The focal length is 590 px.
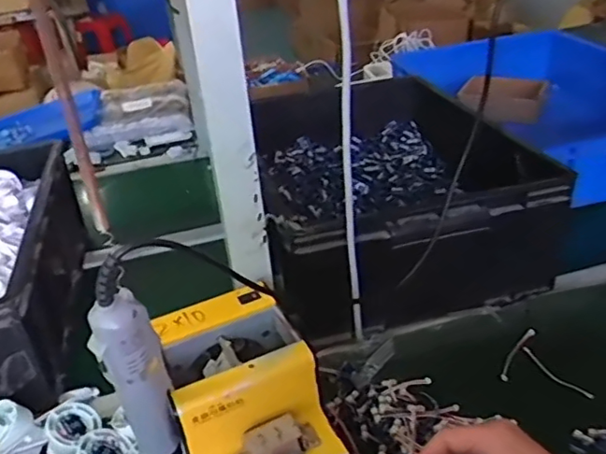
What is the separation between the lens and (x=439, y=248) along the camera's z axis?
682 millimetres

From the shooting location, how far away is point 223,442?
0.51 meters

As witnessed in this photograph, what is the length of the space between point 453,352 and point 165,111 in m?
1.09

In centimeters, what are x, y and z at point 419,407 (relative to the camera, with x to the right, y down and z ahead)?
(12.1, 18.8, 61.2)

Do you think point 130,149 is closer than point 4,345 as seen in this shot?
No

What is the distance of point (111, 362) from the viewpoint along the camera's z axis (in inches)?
16.04

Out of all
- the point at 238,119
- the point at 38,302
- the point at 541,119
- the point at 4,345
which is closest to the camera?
the point at 238,119

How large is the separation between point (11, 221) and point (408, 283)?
1.779 ft

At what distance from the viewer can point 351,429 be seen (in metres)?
0.61

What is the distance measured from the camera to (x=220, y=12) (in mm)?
494

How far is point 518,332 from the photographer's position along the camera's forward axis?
28.42 inches

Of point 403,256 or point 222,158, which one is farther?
point 403,256

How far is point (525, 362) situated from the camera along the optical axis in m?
0.68

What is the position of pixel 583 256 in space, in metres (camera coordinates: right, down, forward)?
(0.393, 0.041, 0.829)

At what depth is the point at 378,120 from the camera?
3.834 ft

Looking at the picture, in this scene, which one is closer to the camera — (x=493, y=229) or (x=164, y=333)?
(x=164, y=333)

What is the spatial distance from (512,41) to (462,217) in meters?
1.11

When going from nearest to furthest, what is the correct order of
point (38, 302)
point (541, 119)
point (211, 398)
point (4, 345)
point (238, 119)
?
point (211, 398) → point (238, 119) → point (4, 345) → point (38, 302) → point (541, 119)

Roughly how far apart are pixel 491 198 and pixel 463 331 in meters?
0.16

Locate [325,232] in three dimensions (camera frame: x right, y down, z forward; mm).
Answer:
(25, 6, 641)

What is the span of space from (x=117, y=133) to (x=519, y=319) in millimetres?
1088

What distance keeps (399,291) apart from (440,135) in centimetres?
47.5

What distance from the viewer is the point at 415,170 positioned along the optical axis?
1.04 metres
